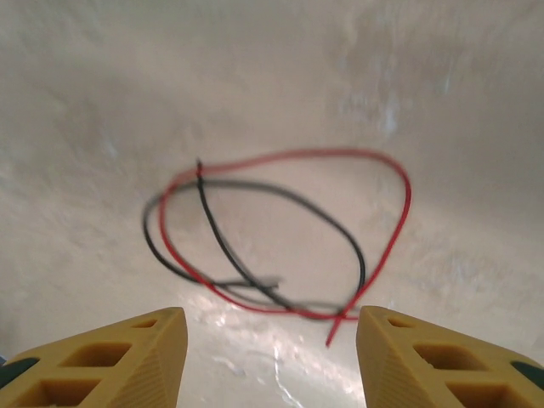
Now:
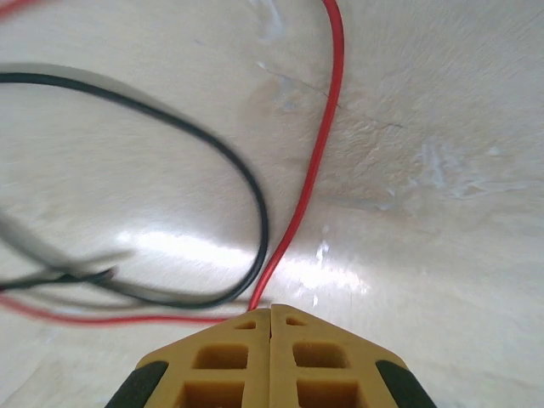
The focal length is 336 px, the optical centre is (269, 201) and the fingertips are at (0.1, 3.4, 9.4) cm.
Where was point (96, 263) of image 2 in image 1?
[266, 281]
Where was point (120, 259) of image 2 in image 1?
[279, 281]
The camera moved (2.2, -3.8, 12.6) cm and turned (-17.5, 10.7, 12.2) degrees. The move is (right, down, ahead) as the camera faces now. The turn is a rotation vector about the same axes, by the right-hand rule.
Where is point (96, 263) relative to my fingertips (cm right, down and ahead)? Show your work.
Same point in image 1: (266, 281)
Lens distortion: small
Corrected for the turn = (266, 281) rotated by (17.5, -10.7, -12.2) degrees = (209, 183)
Parallax in x = 209 − 96 = 113 px
Pixels from centre = 209 − 269 = -60 px
Depth = (focal length × move right − pixels from centre × move ahead) ÷ parallax = (336 × 2.2 − (-60) × 12.6) ÷ 113 = (739.2 − (-756)) ÷ 113 = 1495.2 ÷ 113 = 13.2 cm
Right of the camera = (x − centre x) × depth ÷ focal length = (96 − 269) × 13.2 ÷ 336 = -6.8 cm
Down from the camera = (y − centre y) × depth ÷ focal length = (263 − 201) × 13.2 ÷ 336 = 2.4 cm
From the fingertips = (right, down, depth) − fingertips = (-6.8, 2.4, 13.2) − (0.1, 3.4, 9.4) = (-6.9, -1.0, 3.8) cm
Between the fingers? no
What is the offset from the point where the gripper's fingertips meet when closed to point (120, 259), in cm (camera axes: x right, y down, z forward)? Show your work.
Same point in image 1: (279, 281)
Lens distortion: small
Corrected for the turn = (279, 281) rotated by (17.5, -10.7, -12.2) degrees = (222, 180)
Parallax in x = 222 − 120 = 102 px
Pixels from centre = 222 − 269 = -47 px
Depth = (focal length × move right − pixels from centre × move ahead) ÷ parallax = (336 × 2.2 − (-47) × 12.6) ÷ 102 = (739.2 − (-592.2)) ÷ 102 = 1331.4 ÷ 102 = 13.1 cm
Right of the camera = (x − centre x) × depth ÷ focal length = (120 − 269) × 13.1 ÷ 336 = -5.8 cm
Down from the camera = (y − centre y) × depth ÷ focal length = (259 − 201) × 13.1 ÷ 336 = 2.3 cm
From the fingertips = (right, down, depth) − fingertips = (-5.8, 2.3, 13.1) − (0.1, 3.4, 9.4) = (-5.9, -1.1, 3.7) cm
Between the fingers? no
